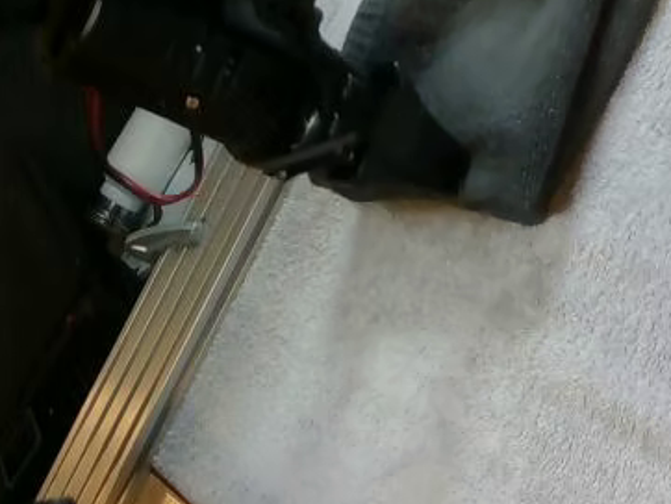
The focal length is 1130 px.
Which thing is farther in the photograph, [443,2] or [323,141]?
[443,2]

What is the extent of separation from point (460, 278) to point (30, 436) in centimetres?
80.7

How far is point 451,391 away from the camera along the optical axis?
0.535 metres

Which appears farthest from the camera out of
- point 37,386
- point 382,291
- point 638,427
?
point 37,386

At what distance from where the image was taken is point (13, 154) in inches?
47.93

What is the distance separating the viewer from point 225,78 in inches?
16.92

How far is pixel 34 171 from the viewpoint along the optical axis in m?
1.231

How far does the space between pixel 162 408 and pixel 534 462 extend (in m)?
0.284

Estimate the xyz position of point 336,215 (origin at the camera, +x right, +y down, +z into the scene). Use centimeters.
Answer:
(0.1, -2.1, 65.0)

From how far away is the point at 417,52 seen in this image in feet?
2.008

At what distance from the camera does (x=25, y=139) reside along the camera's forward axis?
48.08 inches

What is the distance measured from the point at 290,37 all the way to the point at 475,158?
5.38 inches

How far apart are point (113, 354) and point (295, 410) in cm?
18.8

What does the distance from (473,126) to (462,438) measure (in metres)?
0.152

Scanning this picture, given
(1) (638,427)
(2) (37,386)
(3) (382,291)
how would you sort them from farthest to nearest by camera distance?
1. (2) (37,386)
2. (3) (382,291)
3. (1) (638,427)

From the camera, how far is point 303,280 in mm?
648

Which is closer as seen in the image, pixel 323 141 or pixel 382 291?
pixel 323 141

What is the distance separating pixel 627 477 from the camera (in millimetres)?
450

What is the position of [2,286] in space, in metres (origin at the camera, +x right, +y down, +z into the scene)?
(-0.360, 0.038, 1.234)

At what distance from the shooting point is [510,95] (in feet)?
1.786

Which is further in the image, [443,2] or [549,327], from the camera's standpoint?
[443,2]

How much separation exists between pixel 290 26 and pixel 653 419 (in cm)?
21.3

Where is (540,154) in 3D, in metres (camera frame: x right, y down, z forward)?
(0.094, -0.045, 0.521)
